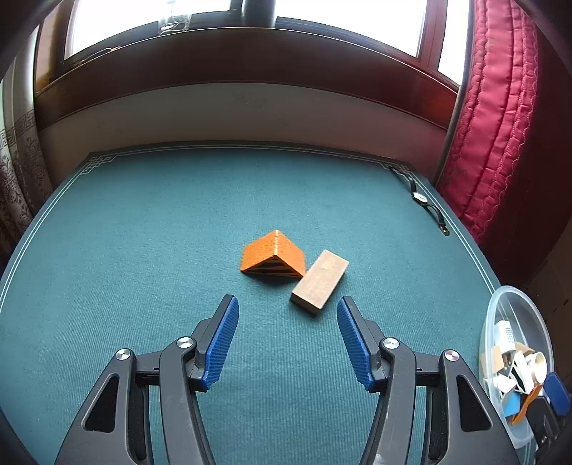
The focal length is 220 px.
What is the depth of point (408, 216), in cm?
29.1
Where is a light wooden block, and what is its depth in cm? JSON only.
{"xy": [316, 286], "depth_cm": 17.5}
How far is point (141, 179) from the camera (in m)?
0.269
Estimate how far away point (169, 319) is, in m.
0.149
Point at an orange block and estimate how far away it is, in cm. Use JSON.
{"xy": [272, 254], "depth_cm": 17.4}
